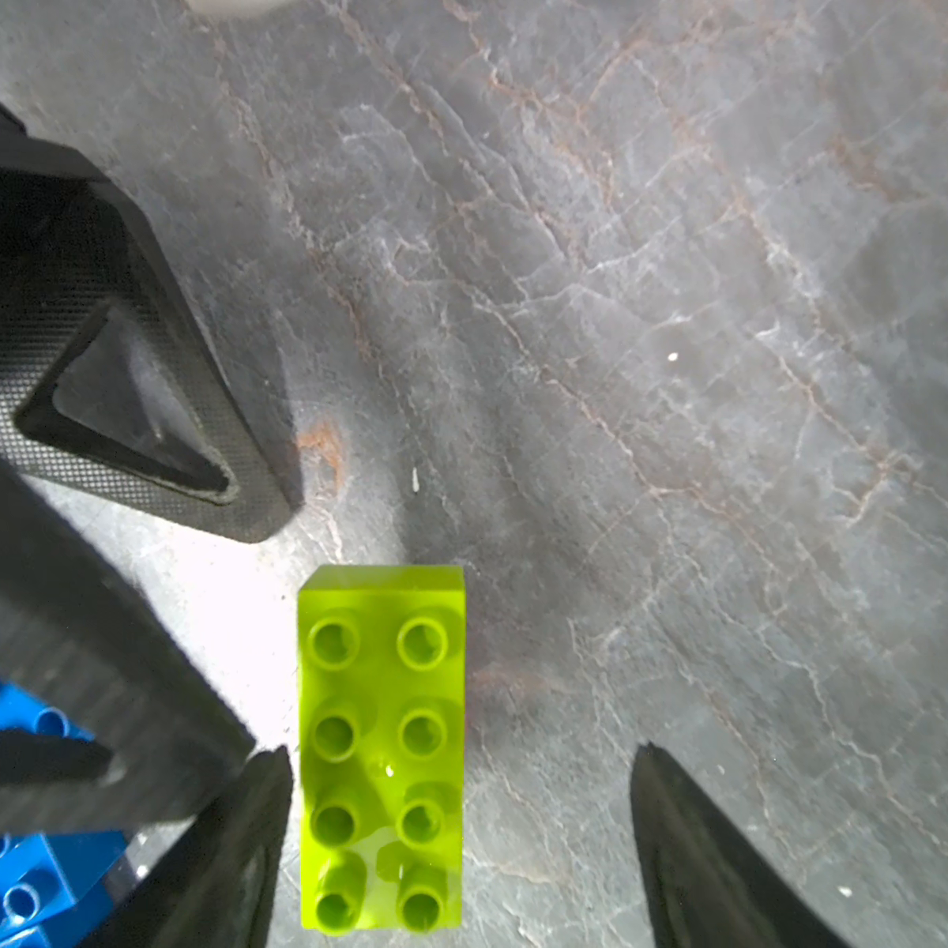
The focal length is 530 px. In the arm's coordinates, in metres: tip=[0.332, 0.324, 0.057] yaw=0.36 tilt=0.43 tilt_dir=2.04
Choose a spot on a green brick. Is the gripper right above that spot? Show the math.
Green brick: at (378, 617)
Spot straight below the gripper: (468, 758)
Gap right in the picture ≈ -0.016 m
Gap up in the picture ≈ 0.025 m
Picture right, in the arm's axes = (cos(yaw), sin(yaw)) = (cos(0.36), sin(0.36)) = (0.936, 0.352)
Picture up, in the arm's axes = (-sin(yaw), cos(yaw)) = (-0.352, 0.936)
Move = gap right × picture right + gap up × picture up = -0.016 × (0.936, 0.352) + 0.025 × (-0.352, 0.936) = (-0.024, 0.018) m
Target = tip + move = (0.332, 0.324) + (-0.024, 0.018) = (0.308, 0.342) m
Distance to move = √((-0.024)² + 0.018²) = 0.030 m
Lined up (within 0.02 m)? 0.030 ≥ 0.02, so no
